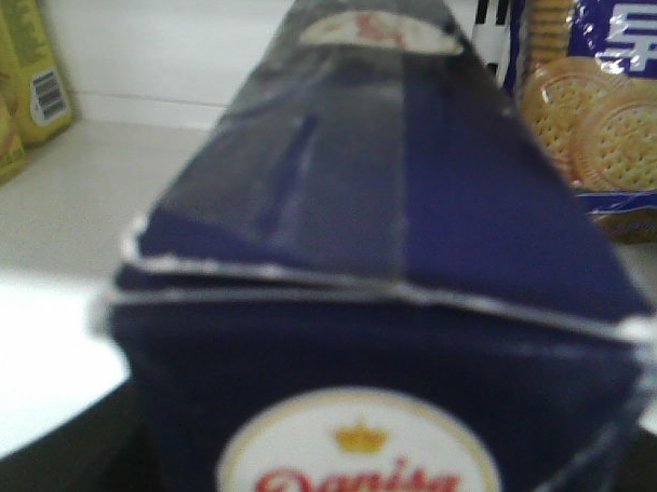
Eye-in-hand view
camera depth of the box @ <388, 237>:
2.1 inches
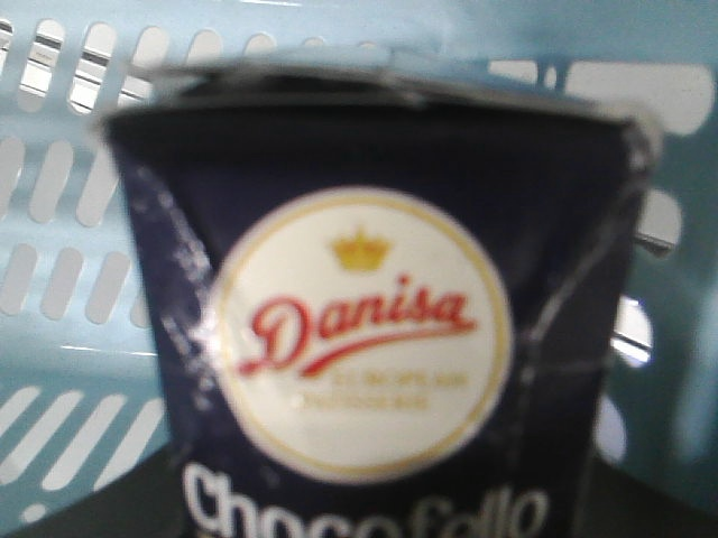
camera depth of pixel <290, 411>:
2.5 inches
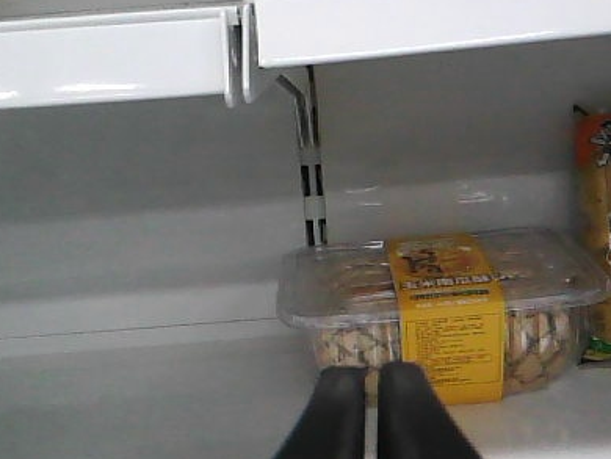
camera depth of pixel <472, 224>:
26.9 inches
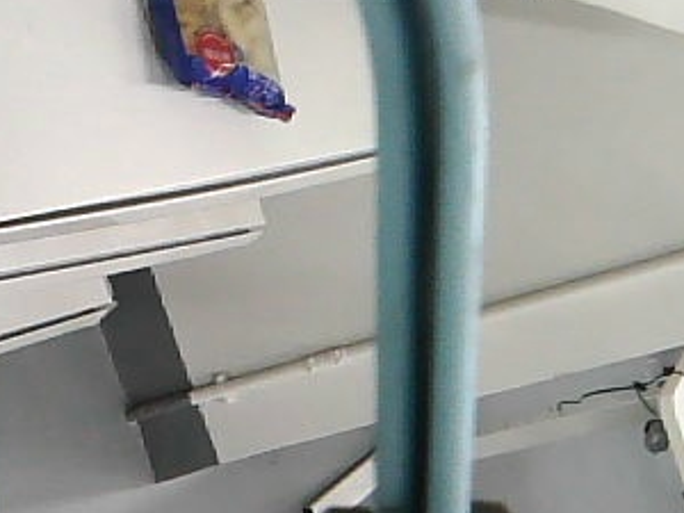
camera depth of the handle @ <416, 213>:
3.8 inches
